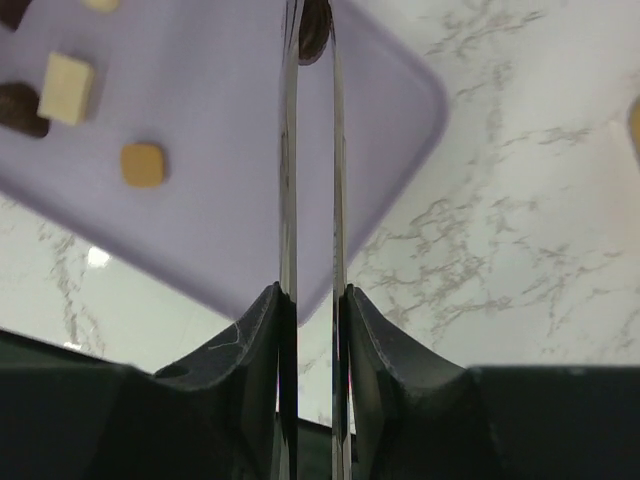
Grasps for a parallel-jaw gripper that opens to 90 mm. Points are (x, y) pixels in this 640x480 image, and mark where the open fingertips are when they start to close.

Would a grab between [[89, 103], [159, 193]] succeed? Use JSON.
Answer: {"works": false, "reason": "finger_hits_object"}

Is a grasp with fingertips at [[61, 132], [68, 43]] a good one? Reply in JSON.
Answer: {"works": true}

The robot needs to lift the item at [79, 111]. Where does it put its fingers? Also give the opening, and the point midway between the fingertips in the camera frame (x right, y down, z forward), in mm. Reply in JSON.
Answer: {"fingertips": [[33, 77], [110, 104]], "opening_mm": 44, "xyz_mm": [-150, -91, 236]}

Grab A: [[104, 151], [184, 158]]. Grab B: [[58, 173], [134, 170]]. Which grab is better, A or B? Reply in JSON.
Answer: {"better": "A", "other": "finger_hits_object"}

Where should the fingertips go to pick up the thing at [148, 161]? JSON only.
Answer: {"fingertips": [[107, 165], [183, 164]]}

